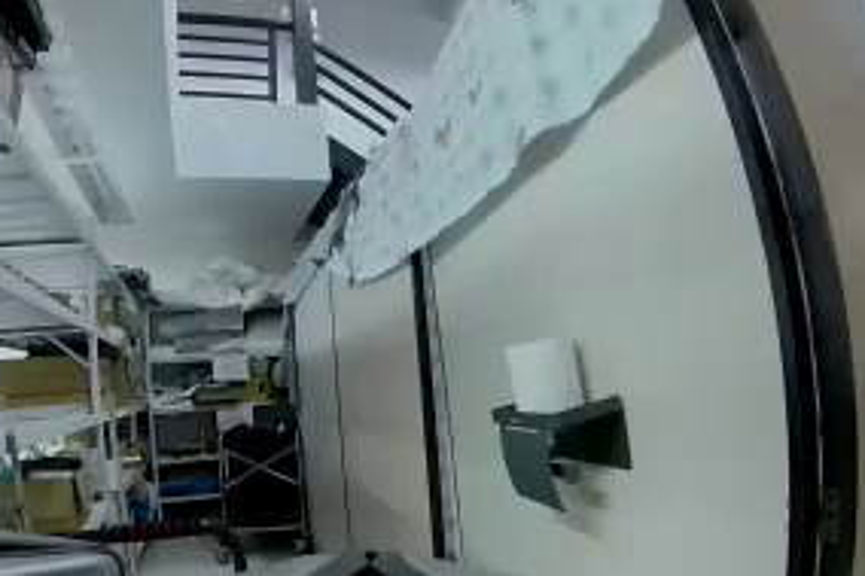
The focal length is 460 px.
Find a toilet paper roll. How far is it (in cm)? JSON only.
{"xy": [543, 373], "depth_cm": 58.0}
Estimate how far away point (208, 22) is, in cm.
304.1
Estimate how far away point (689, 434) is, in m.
0.433
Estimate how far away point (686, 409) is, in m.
0.436
